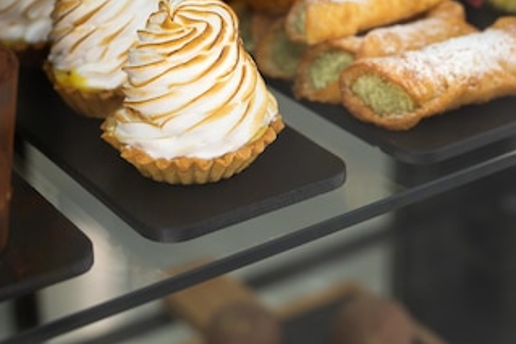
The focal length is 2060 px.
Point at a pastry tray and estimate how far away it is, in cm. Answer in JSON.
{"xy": [167, 201], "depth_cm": 91.5}
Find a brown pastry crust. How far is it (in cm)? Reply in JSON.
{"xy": [440, 76], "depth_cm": 98.4}
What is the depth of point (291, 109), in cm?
99.9
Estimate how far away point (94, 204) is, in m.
0.921
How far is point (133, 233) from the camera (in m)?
0.904
